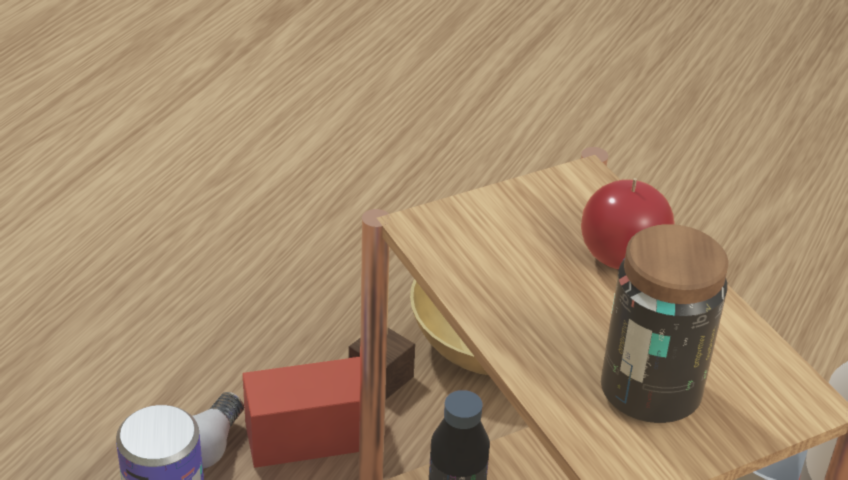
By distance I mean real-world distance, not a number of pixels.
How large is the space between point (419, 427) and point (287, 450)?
129mm

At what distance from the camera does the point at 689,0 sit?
6.402 ft

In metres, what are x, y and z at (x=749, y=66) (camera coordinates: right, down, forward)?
(0.421, -0.224, 1.823)

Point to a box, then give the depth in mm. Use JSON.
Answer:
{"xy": [302, 411], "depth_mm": 1230}

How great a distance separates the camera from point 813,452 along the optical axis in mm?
1064

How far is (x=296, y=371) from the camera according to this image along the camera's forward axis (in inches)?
49.75

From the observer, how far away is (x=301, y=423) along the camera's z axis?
1.24 metres

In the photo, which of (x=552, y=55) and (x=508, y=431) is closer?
(x=508, y=431)

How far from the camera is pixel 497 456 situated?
1268mm

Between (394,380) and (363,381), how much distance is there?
7.34 inches

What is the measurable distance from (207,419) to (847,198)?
794 mm

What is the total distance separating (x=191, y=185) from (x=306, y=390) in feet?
1.37

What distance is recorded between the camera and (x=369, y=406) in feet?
3.80

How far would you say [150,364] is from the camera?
1.36 meters

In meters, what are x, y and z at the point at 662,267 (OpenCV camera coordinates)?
(0.141, 0.016, 0.832)

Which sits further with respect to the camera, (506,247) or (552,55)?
(552,55)

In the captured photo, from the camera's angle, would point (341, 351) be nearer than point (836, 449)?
No

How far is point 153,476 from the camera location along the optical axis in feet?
3.65
